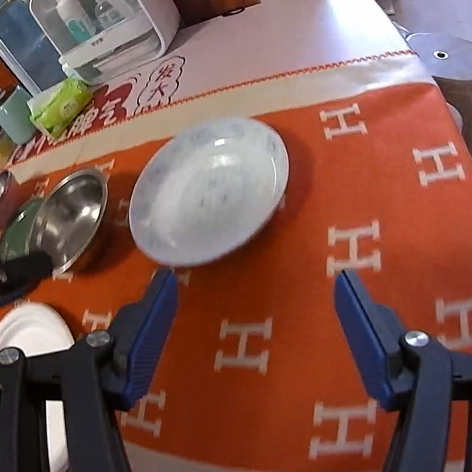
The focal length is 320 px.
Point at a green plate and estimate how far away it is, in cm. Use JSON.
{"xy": [11, 245], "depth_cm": 42.6}
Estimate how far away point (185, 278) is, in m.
0.296
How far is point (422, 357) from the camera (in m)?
0.067
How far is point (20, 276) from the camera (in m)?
0.140
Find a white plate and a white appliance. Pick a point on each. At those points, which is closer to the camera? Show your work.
White plate: pixel (215, 185), depth ≈ 34.3 cm
White appliance: pixel (106, 10), depth ≈ 53.3 cm
Depths: 34.3 < 53.3
Answer: white plate
